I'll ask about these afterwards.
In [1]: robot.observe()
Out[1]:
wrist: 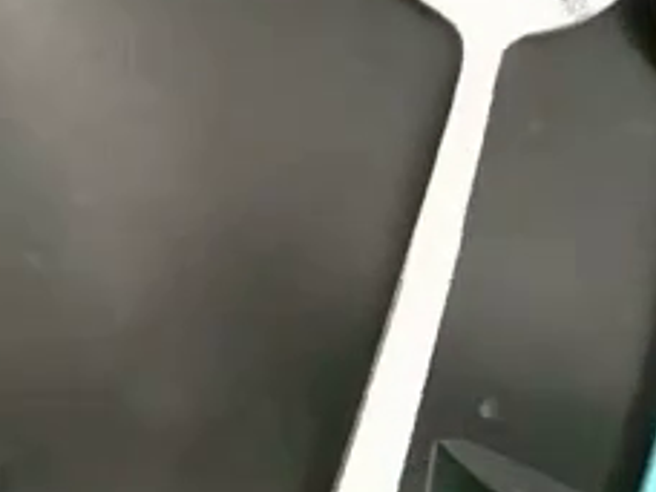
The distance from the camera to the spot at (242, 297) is fourteen centimetres.
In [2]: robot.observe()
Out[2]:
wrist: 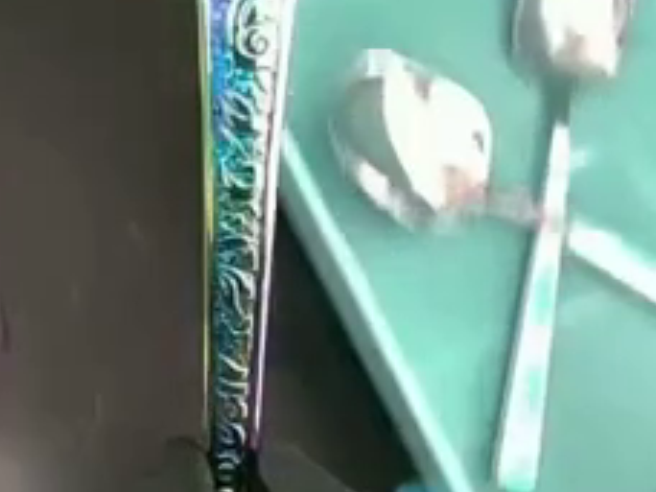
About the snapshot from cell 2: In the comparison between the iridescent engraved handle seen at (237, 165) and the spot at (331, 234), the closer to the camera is the iridescent engraved handle seen at (237, 165).
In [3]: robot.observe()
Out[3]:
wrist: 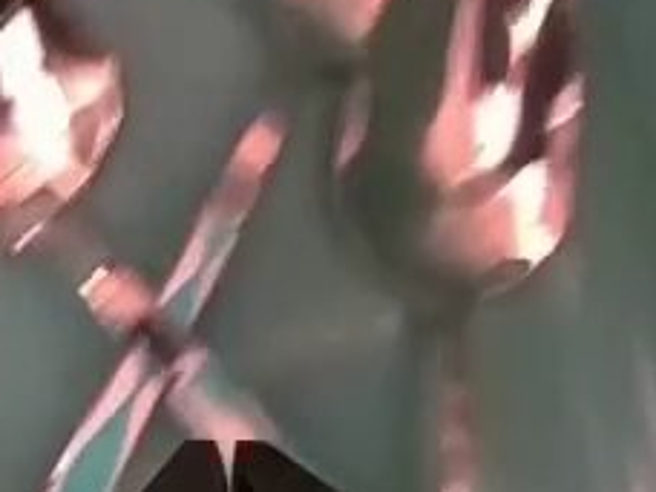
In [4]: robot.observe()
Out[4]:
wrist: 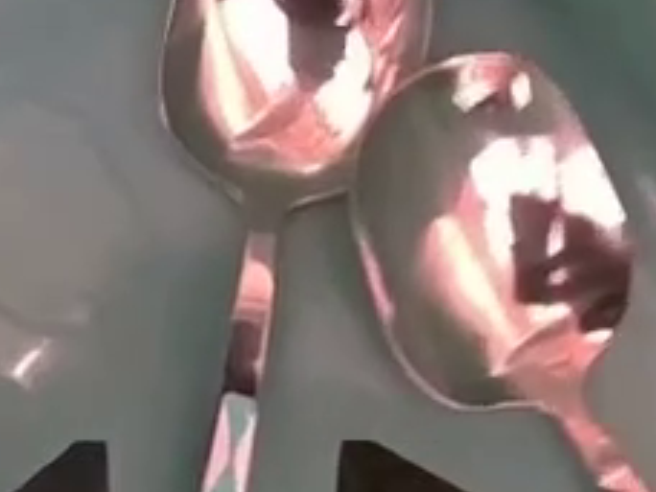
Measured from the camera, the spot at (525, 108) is thirteen centimetres away.
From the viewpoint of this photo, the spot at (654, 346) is fifteen centimetres away.
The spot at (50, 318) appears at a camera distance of thirteen centimetres.
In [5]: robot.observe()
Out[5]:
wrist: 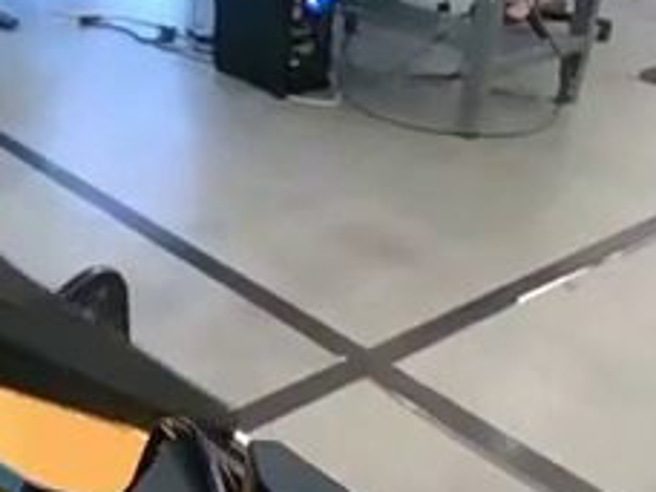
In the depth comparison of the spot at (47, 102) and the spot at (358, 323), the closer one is the spot at (358, 323).
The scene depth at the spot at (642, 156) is three hundred nineteen centimetres.
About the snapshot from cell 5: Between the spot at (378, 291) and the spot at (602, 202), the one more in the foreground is the spot at (378, 291).
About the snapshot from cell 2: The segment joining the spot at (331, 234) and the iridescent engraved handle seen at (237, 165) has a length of eighteen centimetres.
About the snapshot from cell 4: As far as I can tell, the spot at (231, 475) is fourteen centimetres from the camera.
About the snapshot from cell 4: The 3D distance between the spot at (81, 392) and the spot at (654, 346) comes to nine centimetres.
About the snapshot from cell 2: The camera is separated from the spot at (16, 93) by twenty-nine centimetres.
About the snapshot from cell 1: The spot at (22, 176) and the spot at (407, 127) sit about six centimetres from each other.
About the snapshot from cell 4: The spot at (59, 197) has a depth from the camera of fourteen centimetres.
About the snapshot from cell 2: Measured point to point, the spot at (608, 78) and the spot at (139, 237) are sixteen centimetres apart.
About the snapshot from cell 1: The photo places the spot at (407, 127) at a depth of fourteen centimetres.
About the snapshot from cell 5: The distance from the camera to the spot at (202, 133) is three hundred twenty-two centimetres.
